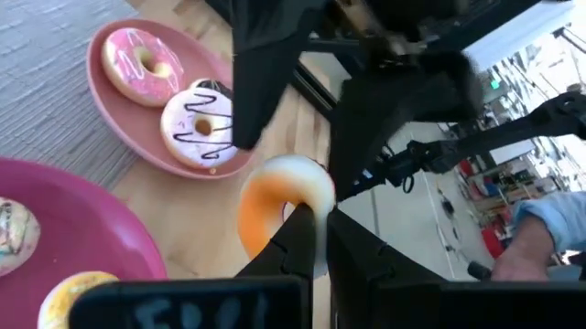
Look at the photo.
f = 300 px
### Which has the larger depth value, pixel (309, 249) or pixel (182, 281)?
Pixel (309, 249)

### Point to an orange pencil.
There isn't an orange pencil in this view.

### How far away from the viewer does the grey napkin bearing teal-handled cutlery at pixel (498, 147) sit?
I can't find the grey napkin bearing teal-handled cutlery in this picture.

### Any idea how far pixel (220, 193) is from pixel (199, 117)?
About 10.2 cm

### Can you see the pink donut? Write 1 for yes and 0 for no.
1

